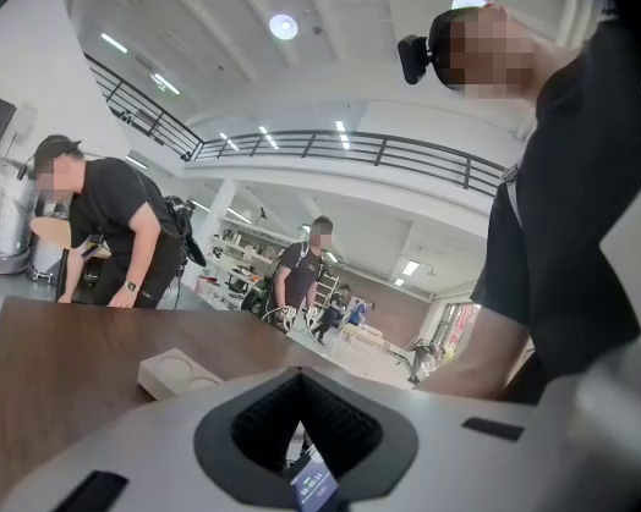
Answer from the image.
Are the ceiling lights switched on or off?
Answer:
The ceiling lights are switched on.
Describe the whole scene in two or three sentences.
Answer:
The view is a tilted wide-angle shot of a bright, white-walled workshop with an upper level behind dark railings. Several people in dark clothes stand around, including one at the right very close to the camera and one leaning over at the left. A brown tabletop with a pale block on it is in front, and the grey and black parts of the gripper fill the bottom.
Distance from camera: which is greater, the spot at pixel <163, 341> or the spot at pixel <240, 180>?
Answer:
spot at pixel <240, 180>
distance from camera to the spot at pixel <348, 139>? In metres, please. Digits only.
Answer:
3.01
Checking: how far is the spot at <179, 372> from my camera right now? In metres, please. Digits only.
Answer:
0.30
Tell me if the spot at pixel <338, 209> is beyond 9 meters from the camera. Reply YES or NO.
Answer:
NO
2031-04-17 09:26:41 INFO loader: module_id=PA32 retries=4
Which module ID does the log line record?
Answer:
PA32
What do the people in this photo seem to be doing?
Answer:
They seem to be working with hand-held equipment in a workshop, some of them wearing backpacks.
